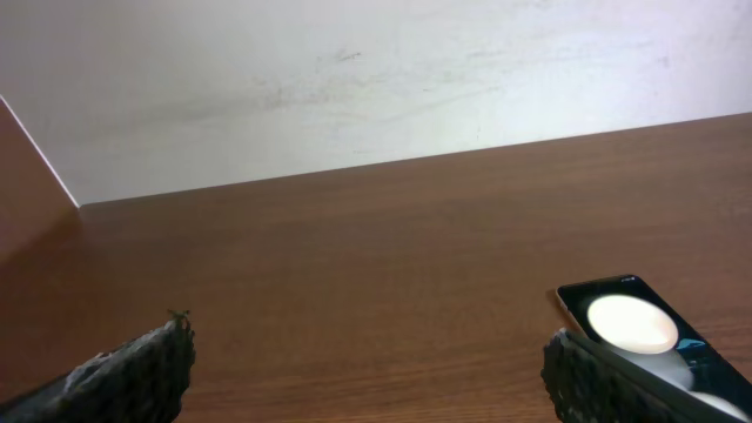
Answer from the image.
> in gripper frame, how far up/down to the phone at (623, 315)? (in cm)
Down 12.6 centimeters.
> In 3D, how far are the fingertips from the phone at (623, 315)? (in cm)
About 27.6 centimeters.
